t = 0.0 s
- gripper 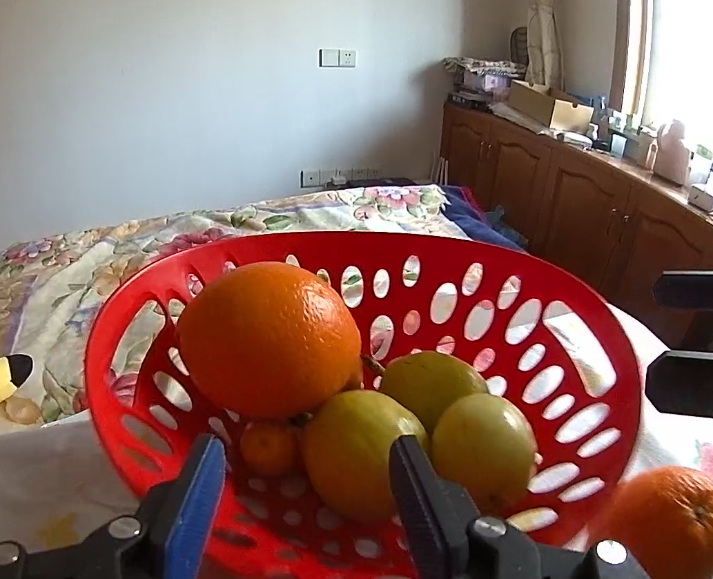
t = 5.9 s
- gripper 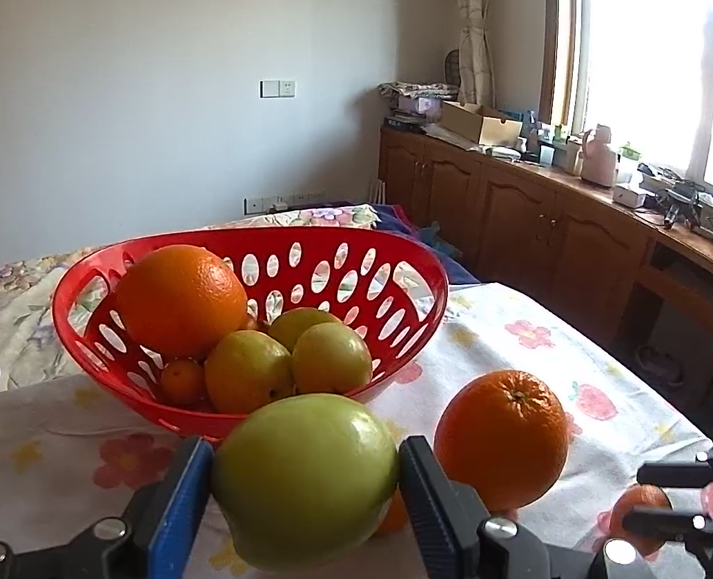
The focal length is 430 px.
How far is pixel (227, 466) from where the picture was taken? 9 cm
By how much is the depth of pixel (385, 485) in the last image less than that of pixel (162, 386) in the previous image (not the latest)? 8 cm
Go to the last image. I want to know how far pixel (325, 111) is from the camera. 203 cm
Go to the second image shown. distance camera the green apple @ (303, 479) 9 cm
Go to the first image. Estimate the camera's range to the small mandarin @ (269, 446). 19 cm
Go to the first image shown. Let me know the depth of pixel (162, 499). 8 cm
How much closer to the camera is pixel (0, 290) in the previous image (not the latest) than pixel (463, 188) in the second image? 104 cm
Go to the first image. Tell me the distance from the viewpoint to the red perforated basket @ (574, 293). 21 cm
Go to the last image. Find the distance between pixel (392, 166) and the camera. 219 cm
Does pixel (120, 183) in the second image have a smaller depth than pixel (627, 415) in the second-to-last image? no
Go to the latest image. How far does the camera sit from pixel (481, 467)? 19 cm
